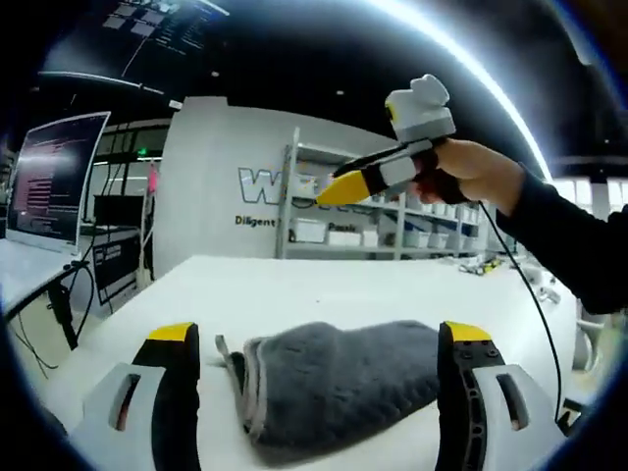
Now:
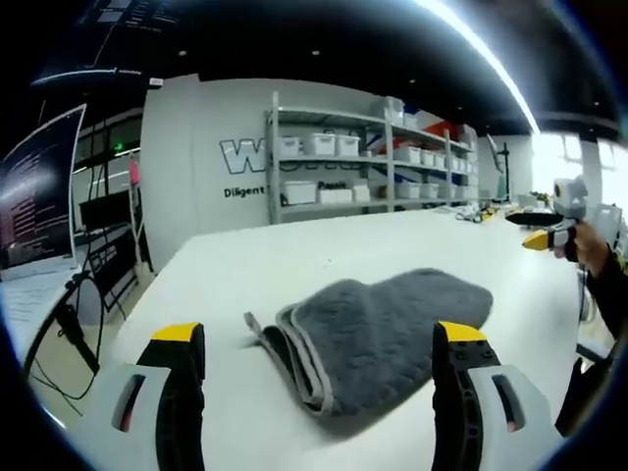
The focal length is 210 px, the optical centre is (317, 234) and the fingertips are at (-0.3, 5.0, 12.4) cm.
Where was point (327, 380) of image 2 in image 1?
[264, 410]
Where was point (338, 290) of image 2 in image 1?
[309, 332]
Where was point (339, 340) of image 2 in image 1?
[293, 378]
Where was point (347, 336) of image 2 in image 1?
[302, 375]
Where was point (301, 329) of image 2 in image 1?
[261, 361]
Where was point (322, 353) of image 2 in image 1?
[270, 386]
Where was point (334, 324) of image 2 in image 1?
[294, 362]
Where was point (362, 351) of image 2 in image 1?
[311, 392]
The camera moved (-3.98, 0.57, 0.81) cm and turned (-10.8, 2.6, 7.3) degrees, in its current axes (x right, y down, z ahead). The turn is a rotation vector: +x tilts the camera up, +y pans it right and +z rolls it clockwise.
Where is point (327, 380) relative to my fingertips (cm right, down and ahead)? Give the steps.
Match in image 1: (264, 410)
Lens distortion: too large to triangulate
Depth ≈ 13.8 cm
Right of the camera ≈ 0.8 cm
Down from the camera ≈ 11.8 cm
Offset = (right, down, depth) - fingertips = (0.8, 11.8, 13.8) - (-0.3, 5.0, 12.4) = (1.1, 6.8, 1.4) cm
Between the fingers? no
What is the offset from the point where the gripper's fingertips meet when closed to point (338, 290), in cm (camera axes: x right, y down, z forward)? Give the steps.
Match in image 1: (309, 332)
Lens distortion: small
With the camera's turn undone = (309, 332) rotated by (10.8, -2.6, -7.3) degrees = (310, 288)
Parallax in x = 310 - 338 = -28 px
Pixels from centre = 310 - 317 = -7 px
Depth = (focal length · move right - pixels from centre · move ahead) / parallax = (210 · (-3.98) - (-7) · 0.81) / (-28) = (-835.8 - (-5.67)) / (-28) = -830.13 / (-28) = 29.6 cm
Right of the camera ≈ 3.0 cm
Down from the camera ≈ 8.2 cm
Offset = (right, down, depth) - fingertips = (3.0, 8.2, 29.6) - (-0.3, 5.0, 12.4) = (3.3, 3.2, 17.2) cm
Between the fingers? no
